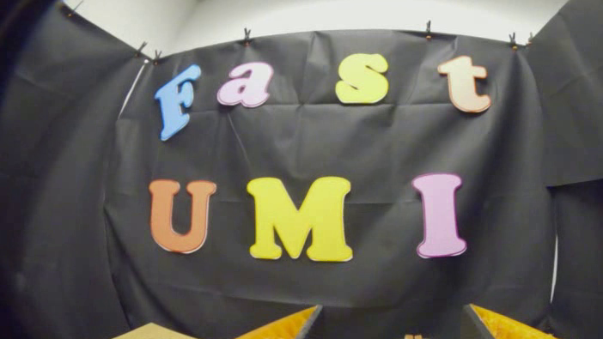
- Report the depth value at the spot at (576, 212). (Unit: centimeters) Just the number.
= 47.1
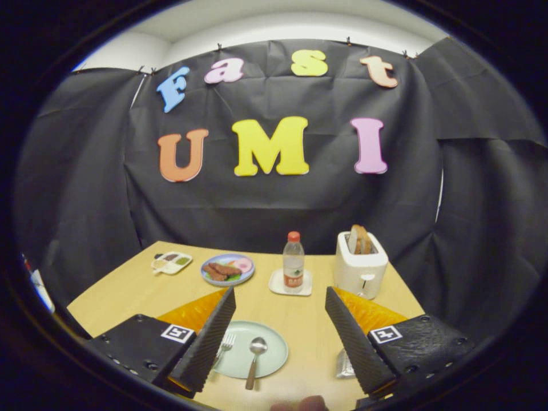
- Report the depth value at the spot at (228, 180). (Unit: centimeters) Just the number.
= 84.7
